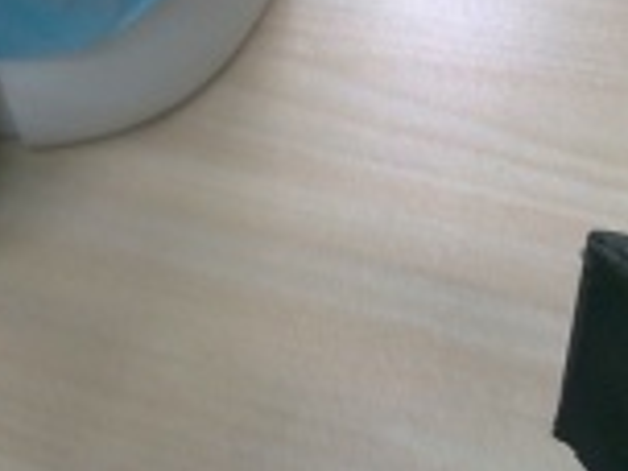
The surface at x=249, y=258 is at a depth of 16.7 centimetres.
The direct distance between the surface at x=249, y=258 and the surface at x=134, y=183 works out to 3.0 centimetres.
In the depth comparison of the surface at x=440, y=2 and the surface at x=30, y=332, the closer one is the surface at x=30, y=332.
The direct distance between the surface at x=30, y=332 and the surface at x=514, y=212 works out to 9.2 centimetres.
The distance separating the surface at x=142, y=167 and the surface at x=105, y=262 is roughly 2.4 centimetres.
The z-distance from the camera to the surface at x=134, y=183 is 17.7 centimetres.
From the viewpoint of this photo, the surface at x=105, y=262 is 16.5 centimetres away.
